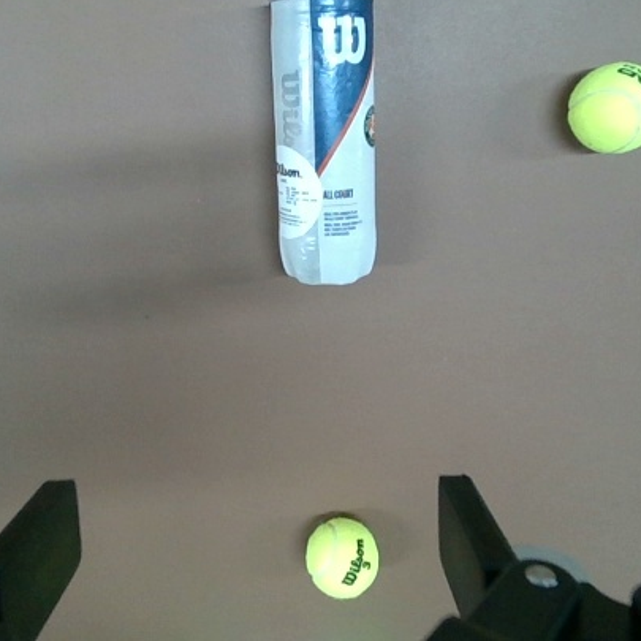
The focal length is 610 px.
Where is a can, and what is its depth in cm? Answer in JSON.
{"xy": [322, 24], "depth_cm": 40.6}
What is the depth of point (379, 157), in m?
0.504
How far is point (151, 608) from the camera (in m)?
0.630
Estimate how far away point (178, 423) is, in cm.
57.0
